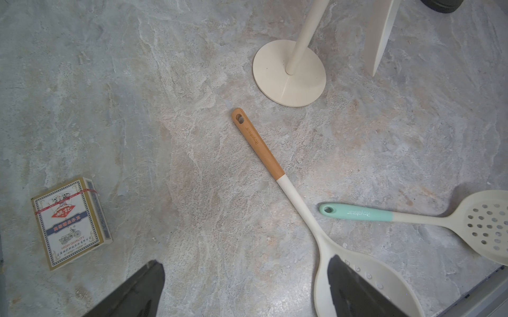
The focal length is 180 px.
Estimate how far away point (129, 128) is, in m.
0.269
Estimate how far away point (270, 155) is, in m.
0.265
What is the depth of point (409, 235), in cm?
27.5
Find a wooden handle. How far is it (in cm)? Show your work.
Location: (240, 119)
Endpoints: (234, 110), (280, 177)
Size in pixels = √((280 − 234)² + (177 − 110)²) = 81 px
Physical size ≈ 12.0 cm
Distance from the camera = focal length × physical size ÷ size in pixels = 180 × 12.0 ÷ 81 = 26.7 cm
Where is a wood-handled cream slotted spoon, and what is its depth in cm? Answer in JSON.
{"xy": [380, 275], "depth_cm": 25.2}
